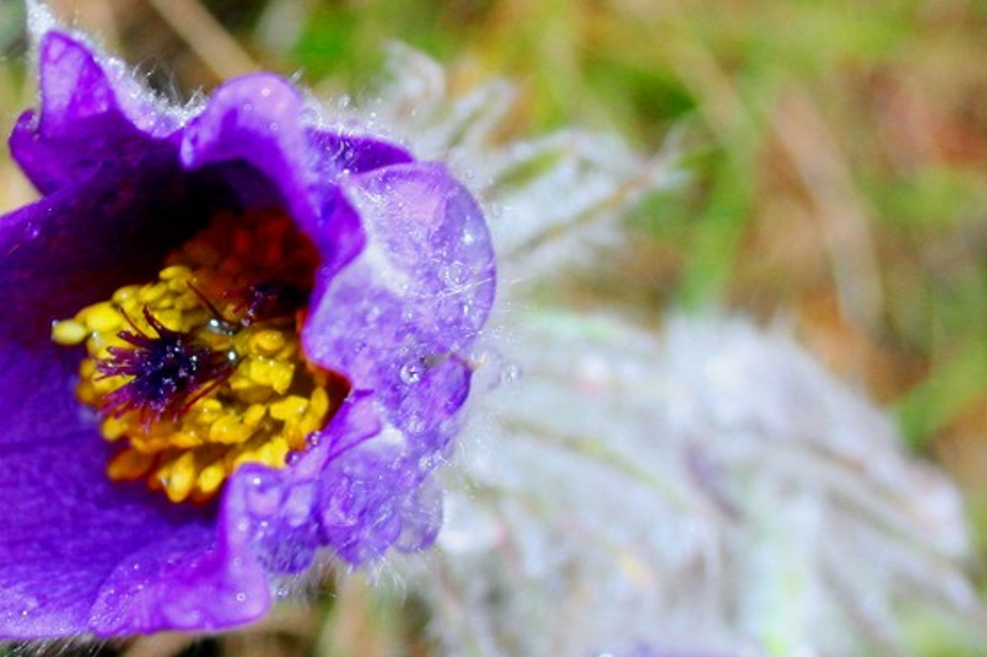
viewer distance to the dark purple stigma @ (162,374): 6.4 inches
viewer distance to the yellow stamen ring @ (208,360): 6.4 inches
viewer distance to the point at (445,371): 6.2 inches
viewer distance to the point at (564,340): 7.6 inches
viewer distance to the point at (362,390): 6.0 inches
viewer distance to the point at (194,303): 6.4 inches
